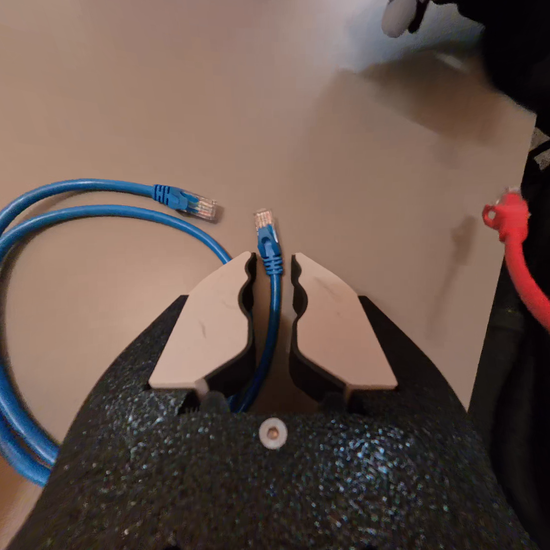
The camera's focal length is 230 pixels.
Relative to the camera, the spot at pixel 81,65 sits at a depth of 0.156 m.
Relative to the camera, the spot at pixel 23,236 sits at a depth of 0.134 m.
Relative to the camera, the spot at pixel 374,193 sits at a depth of 0.162 m.
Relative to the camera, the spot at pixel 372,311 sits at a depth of 0.086 m.
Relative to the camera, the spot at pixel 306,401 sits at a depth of 0.134 m.
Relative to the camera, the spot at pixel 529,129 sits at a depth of 0.184 m.
